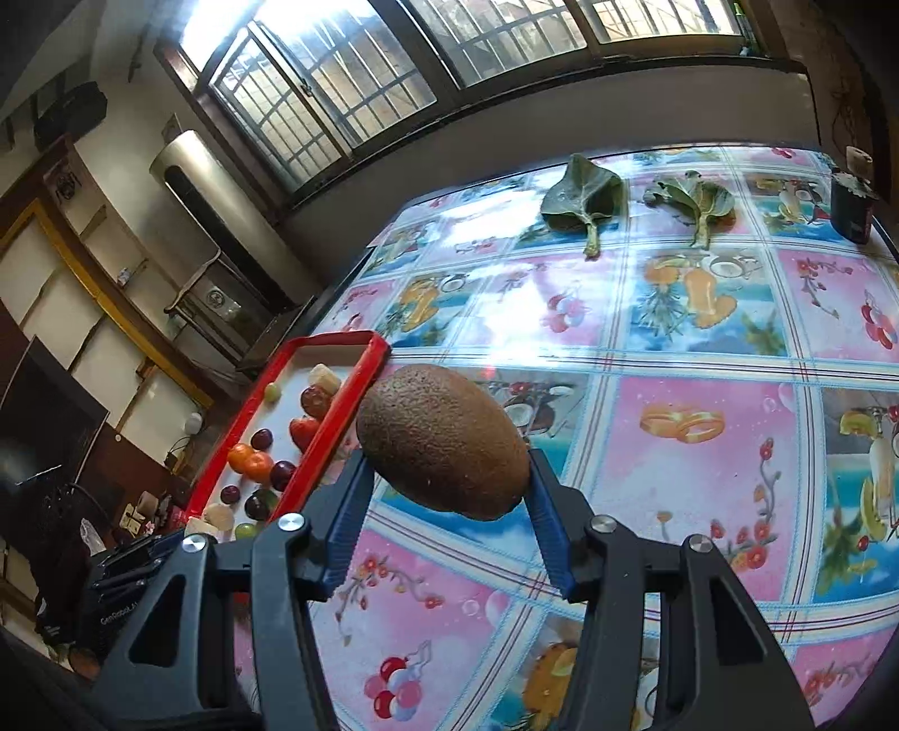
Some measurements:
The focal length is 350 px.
Can you estimate how wide the kiwi actually is? [m]
=> 0.060 meters
Out of the kiwi and the tray, which is closer in?
=> the kiwi
